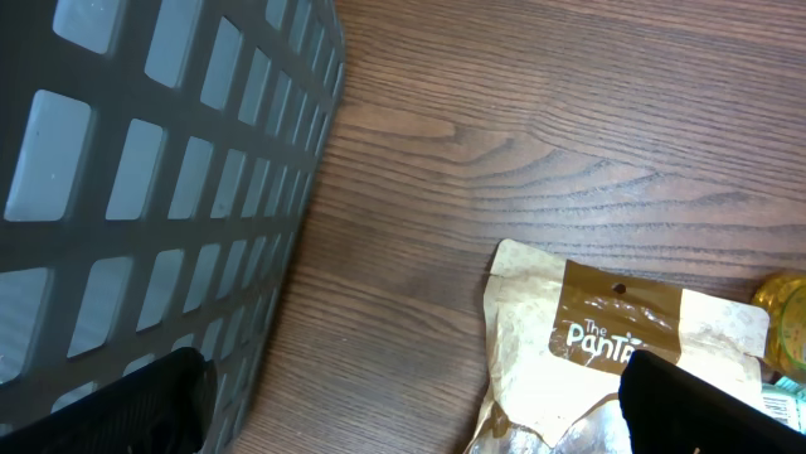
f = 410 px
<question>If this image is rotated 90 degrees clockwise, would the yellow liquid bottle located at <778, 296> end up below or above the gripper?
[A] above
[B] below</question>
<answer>[B] below</answer>
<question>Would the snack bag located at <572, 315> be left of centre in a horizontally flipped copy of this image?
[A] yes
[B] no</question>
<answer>[A] yes</answer>
